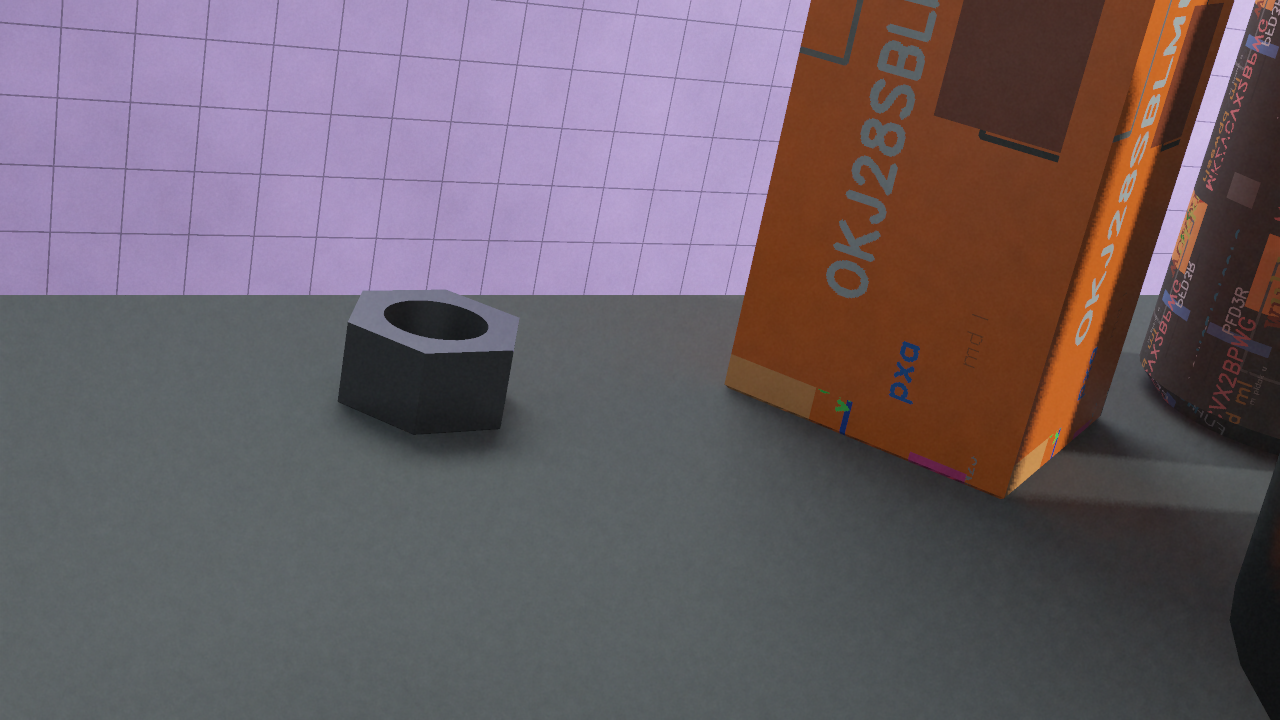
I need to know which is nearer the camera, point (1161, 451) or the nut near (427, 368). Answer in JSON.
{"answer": "nut near (427, 368)"}
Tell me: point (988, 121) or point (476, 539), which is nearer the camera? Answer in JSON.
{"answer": "point (476, 539)"}
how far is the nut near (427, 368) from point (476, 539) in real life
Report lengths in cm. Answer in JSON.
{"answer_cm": 4.2}
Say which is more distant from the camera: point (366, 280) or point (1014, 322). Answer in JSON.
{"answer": "point (366, 280)"}
